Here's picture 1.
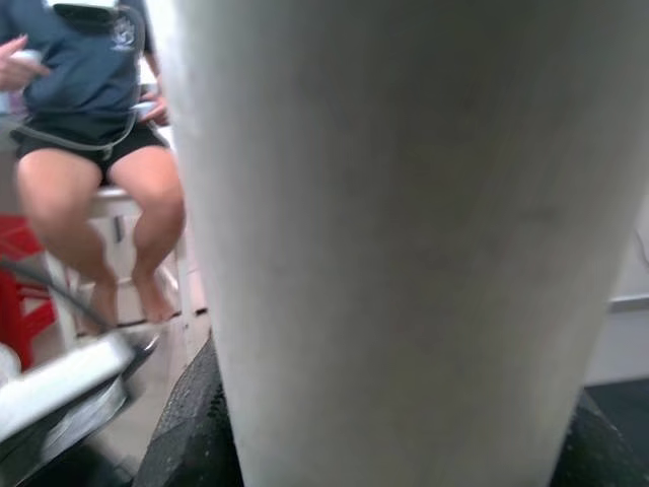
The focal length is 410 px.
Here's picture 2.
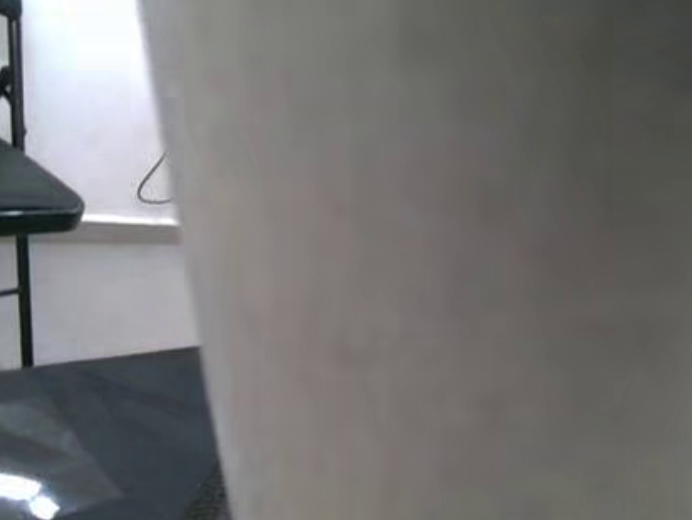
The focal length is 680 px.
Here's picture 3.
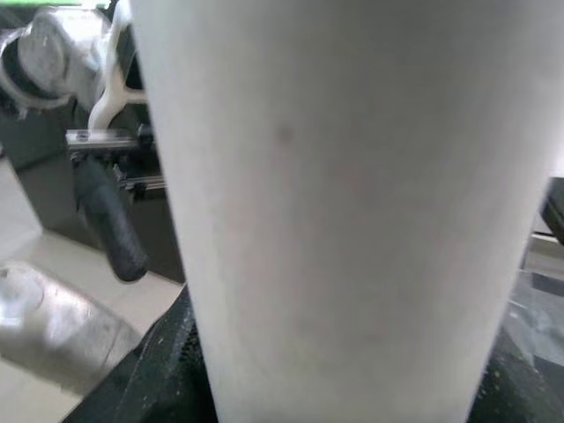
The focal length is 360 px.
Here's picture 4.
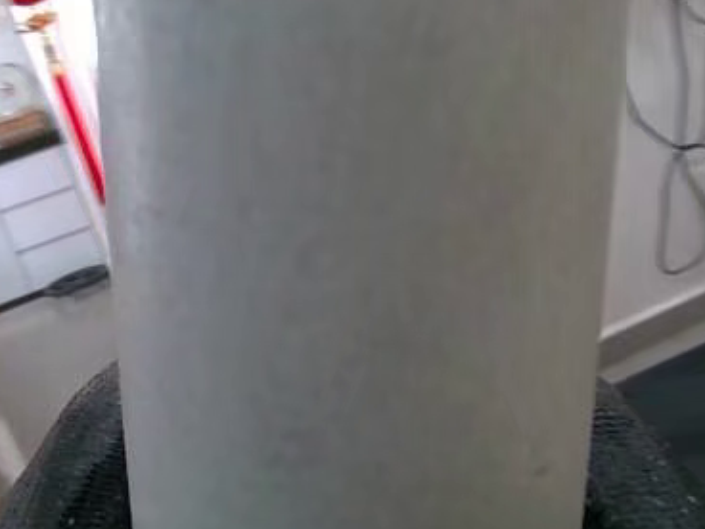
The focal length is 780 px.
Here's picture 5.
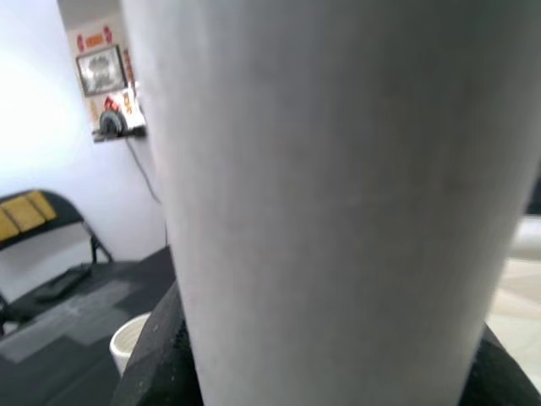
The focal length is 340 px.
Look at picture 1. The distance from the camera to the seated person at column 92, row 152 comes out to 1051 millimetres.
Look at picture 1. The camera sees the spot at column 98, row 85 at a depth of 1033 millimetres.
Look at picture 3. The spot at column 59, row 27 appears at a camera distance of 255 millimetres.
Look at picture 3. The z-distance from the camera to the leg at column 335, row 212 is 51 millimetres.
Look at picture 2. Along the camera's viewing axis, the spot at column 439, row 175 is 50 millimetres out.
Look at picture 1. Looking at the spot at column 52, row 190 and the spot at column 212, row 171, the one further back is the spot at column 52, row 190.
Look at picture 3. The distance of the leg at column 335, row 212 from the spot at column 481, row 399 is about 44 millimetres.
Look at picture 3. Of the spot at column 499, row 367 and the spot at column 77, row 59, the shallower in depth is the spot at column 499, row 367.
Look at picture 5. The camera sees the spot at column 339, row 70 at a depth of 45 millimetres.
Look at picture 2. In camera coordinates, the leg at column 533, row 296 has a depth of 51 millimetres.
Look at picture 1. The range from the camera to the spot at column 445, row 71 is 42 millimetres.
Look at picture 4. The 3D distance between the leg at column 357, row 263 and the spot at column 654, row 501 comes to 33 millimetres.
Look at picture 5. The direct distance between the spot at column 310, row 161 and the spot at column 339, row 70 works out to 12 millimetres.
